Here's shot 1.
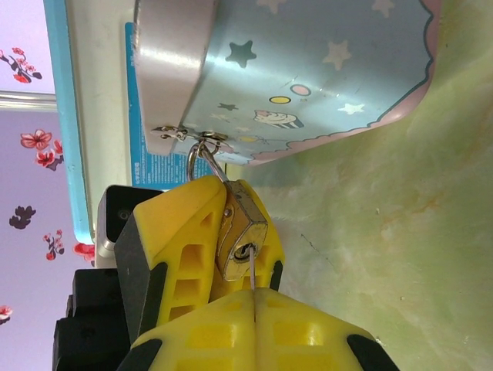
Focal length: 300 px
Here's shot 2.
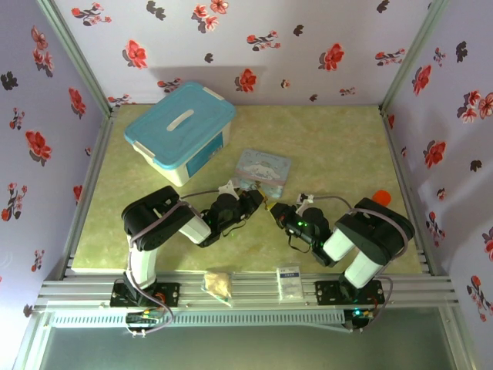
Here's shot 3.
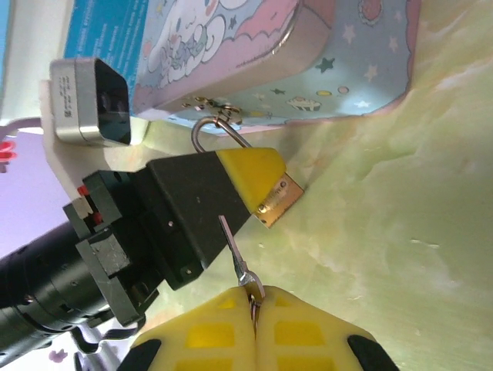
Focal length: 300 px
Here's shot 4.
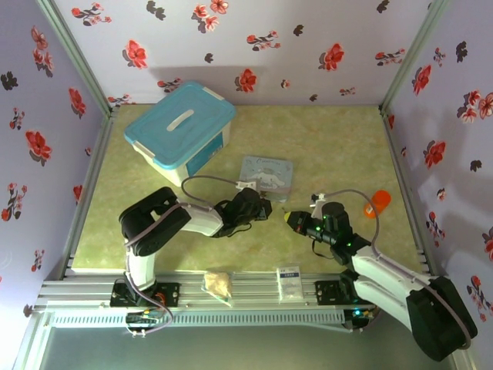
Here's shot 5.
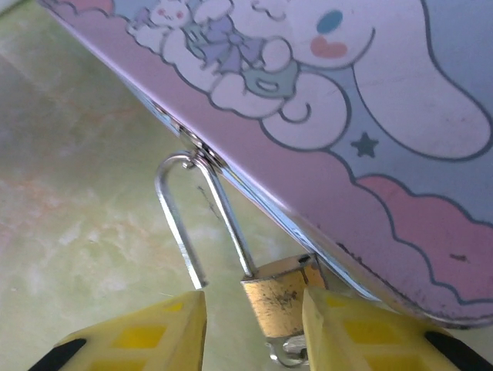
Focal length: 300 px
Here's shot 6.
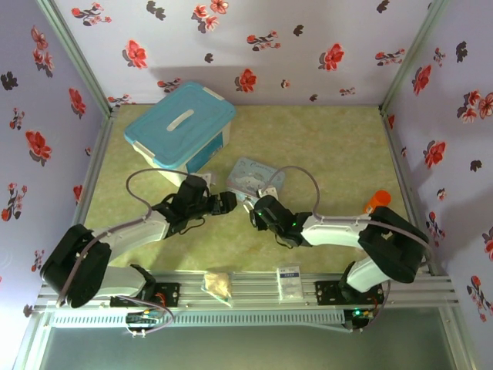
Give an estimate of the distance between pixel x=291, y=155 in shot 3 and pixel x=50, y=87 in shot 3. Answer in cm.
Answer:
roughly 13.5 centimetres
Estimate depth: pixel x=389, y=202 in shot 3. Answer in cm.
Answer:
roughly 13.4 centimetres
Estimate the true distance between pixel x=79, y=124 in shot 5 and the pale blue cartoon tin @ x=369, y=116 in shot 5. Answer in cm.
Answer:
roughly 17.7 centimetres
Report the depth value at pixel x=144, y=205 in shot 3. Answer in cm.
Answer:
roughly 14.9 centimetres
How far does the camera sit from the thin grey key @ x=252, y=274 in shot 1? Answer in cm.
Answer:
roughly 10.8 centimetres
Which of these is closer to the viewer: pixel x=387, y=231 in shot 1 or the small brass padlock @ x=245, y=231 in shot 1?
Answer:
the small brass padlock @ x=245, y=231 in shot 1
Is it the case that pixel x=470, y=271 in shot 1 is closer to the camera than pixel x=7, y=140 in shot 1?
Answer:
yes
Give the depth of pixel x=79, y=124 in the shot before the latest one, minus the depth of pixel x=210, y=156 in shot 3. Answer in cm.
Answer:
3.9 centimetres
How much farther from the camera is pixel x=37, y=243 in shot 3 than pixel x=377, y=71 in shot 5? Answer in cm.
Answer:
9.0 centimetres
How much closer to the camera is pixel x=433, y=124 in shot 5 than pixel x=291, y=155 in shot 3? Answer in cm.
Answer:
12.6 centimetres
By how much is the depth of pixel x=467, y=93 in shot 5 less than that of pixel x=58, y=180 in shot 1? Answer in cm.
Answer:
67.8 centimetres
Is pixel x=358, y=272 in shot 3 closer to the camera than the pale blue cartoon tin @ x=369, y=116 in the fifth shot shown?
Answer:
no
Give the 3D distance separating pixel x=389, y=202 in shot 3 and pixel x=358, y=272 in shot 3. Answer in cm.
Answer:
roughly 3.5 centimetres
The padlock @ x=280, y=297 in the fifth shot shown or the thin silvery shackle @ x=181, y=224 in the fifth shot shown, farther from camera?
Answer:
the thin silvery shackle
